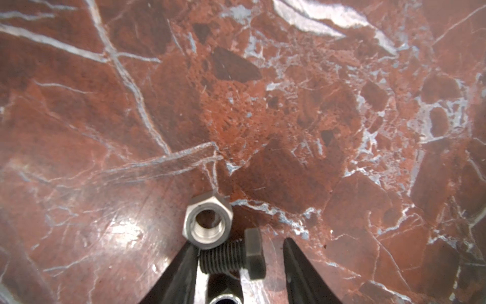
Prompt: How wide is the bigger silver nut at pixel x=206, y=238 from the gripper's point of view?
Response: About 2.3 cm

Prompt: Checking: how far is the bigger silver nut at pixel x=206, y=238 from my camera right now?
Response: About 9.0 cm

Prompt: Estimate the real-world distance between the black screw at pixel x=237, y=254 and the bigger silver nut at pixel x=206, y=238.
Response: About 1.8 cm

